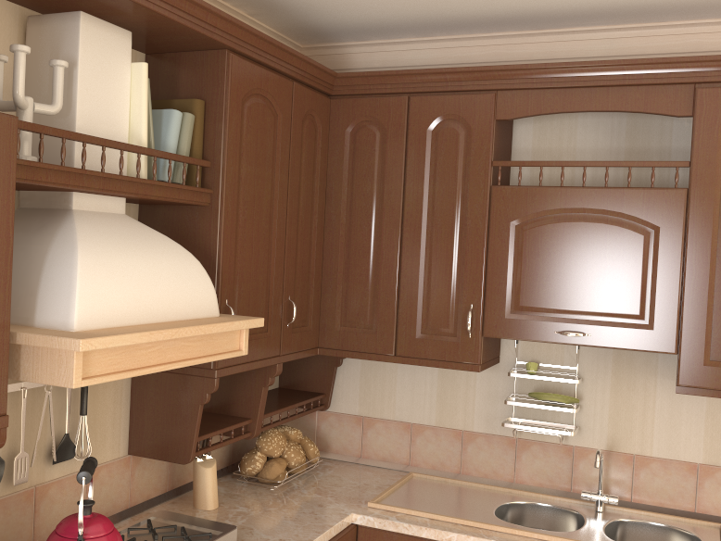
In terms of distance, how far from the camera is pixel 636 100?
262cm

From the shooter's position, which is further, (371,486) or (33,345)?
(371,486)

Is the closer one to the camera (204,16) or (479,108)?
(204,16)

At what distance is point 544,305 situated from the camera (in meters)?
2.72

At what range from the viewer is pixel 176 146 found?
225 centimetres

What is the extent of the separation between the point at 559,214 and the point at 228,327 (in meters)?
1.20

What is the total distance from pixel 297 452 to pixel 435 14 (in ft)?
5.30

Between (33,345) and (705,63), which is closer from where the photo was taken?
(33,345)

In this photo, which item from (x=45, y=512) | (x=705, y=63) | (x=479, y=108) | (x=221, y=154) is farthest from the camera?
(x=479, y=108)

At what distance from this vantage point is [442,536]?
8.32 ft

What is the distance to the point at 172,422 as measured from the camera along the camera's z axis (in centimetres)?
242

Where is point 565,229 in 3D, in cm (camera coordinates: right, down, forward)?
(66, -13, 269)

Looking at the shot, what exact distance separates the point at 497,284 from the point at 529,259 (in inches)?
5.3

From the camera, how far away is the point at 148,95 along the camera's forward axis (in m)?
2.14

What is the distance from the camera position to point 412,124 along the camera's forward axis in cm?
288

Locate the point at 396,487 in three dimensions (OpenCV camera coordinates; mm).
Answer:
(126, 774, 2934)

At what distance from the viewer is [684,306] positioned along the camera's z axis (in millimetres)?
2559

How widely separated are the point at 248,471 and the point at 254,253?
32.6 inches

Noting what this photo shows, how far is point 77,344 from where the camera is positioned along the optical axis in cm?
159

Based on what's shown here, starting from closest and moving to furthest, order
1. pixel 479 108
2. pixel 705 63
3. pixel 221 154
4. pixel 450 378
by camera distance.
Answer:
pixel 221 154
pixel 705 63
pixel 479 108
pixel 450 378

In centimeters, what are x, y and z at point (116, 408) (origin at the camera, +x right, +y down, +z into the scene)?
(-73, 41, 242)

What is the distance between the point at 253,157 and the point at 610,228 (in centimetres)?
114

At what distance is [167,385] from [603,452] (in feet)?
4.78
